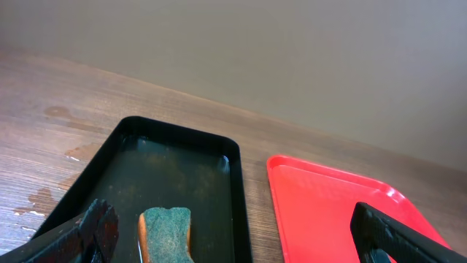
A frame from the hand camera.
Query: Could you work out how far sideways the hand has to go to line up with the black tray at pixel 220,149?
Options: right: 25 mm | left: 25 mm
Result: left: 25 mm
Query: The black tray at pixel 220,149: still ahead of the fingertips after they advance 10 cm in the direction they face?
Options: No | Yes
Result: Yes
